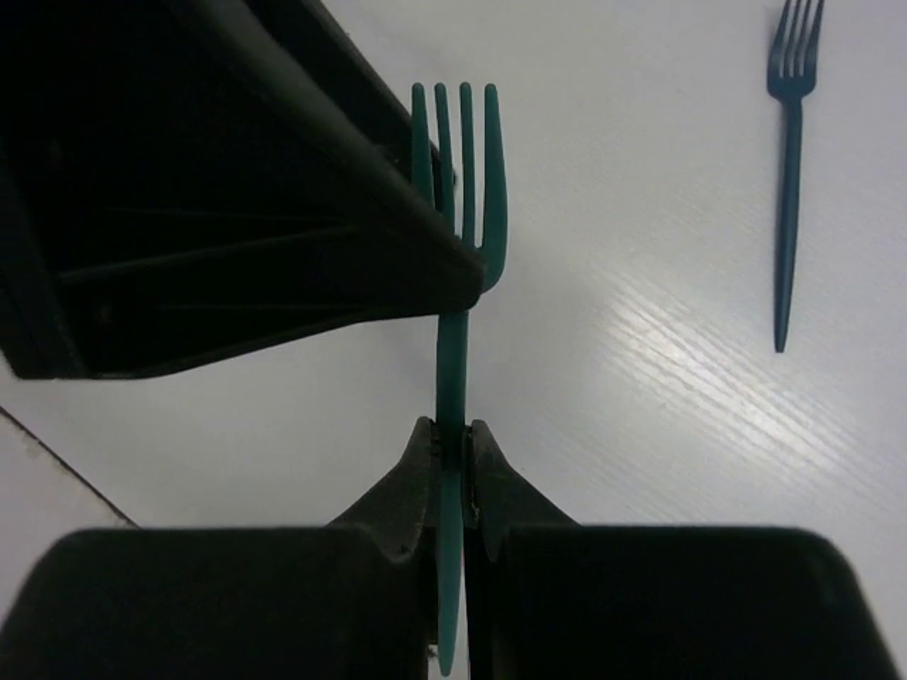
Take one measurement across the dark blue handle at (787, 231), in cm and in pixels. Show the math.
Physical span ~ 12.7 cm
Opposite edges: (781, 352), (794, 101)
Apparent span = sqrt((794 - 781)**2 + (352 - 101)**2) = 251 px
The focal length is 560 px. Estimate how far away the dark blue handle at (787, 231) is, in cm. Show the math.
Distance from the camera = focal length * physical span / apparent span = 560 * 12.7 / 251 = 28.3 cm
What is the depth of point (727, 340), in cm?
29.5
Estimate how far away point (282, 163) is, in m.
0.086
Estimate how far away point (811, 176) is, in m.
0.282
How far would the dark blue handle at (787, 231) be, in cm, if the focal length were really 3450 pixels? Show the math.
Distance from the camera = focal length * physical span / apparent span = 3450 * 12.7 / 251 = 174.6 cm
